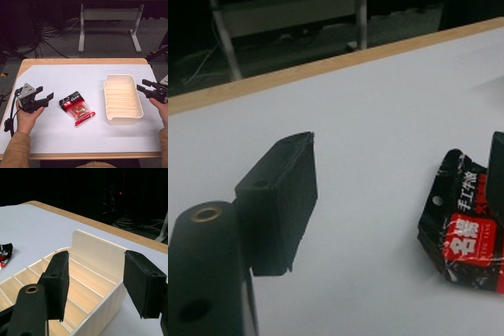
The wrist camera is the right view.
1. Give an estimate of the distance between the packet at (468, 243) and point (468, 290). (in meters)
0.031 m.
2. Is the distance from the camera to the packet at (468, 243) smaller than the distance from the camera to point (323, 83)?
Yes.
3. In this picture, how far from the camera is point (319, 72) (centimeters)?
44.3 cm.
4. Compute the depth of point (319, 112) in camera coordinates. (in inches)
13.5 in.
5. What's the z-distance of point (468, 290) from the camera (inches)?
7.3 in.
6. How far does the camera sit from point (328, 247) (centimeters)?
21.9 cm.
